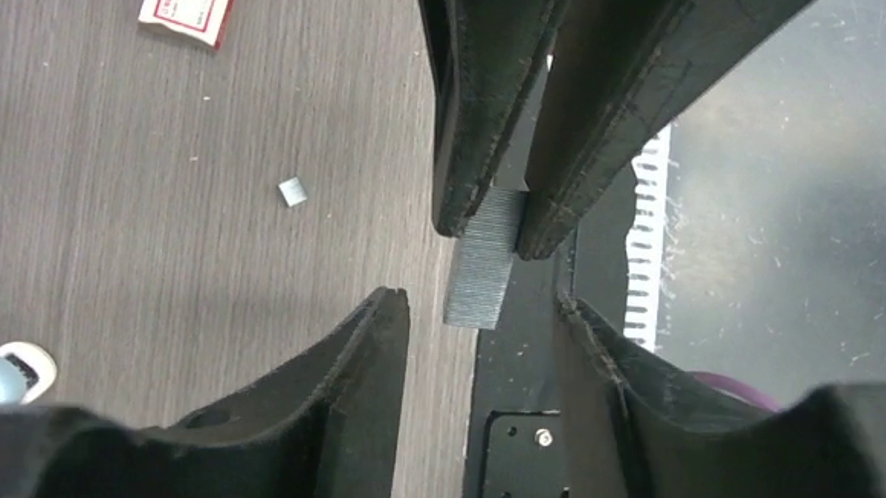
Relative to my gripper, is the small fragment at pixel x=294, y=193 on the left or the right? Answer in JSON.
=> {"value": "left"}
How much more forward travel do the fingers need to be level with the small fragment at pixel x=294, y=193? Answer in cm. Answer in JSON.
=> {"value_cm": 15.5}
